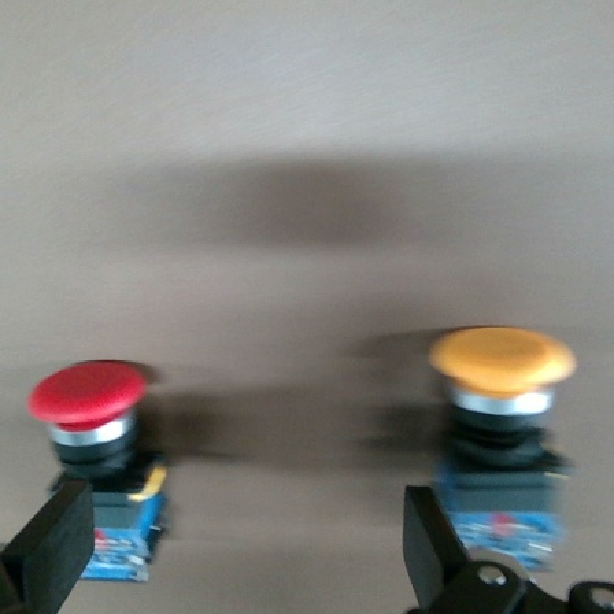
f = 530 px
- Suppose the picture is mirrored top-to-bottom. Is the red cap @ <88, 394> then to the left or right of the orange-yellow cap @ <496, 362>?
- Left
- Someone named the side of the red cap @ <88, 394> that the orange-yellow cap @ <496, 362> is on and got it right. Which side did they name, left or right?
- Right
